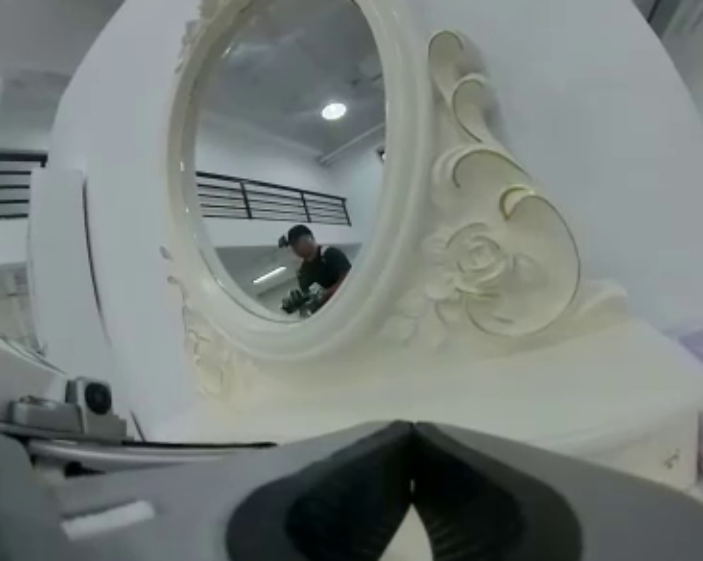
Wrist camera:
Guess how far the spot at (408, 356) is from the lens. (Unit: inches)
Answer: Somewhere near 12.2 inches.
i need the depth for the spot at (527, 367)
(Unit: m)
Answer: About 0.209 meters.
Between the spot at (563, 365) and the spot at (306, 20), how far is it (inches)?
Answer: Roughly 22.3 inches in a straight line.
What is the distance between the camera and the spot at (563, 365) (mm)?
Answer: Its depth is about 183 millimeters.
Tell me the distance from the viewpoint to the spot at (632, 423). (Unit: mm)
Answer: About 90 millimeters.
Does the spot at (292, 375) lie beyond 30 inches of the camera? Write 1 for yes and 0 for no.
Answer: 0
